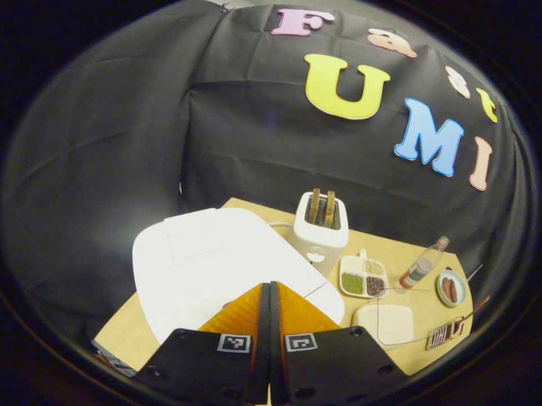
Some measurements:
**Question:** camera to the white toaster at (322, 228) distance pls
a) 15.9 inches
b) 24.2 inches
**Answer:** a) 15.9 inches

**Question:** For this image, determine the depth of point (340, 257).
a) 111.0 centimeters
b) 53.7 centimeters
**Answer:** b) 53.7 centimeters

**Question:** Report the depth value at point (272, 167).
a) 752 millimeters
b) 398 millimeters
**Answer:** a) 752 millimeters

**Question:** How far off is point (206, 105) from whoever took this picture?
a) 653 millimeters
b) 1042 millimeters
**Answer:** a) 653 millimeters

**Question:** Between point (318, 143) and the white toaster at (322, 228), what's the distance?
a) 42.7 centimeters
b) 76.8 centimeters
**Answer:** a) 42.7 centimeters

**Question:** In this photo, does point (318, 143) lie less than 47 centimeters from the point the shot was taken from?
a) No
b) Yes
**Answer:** a) No

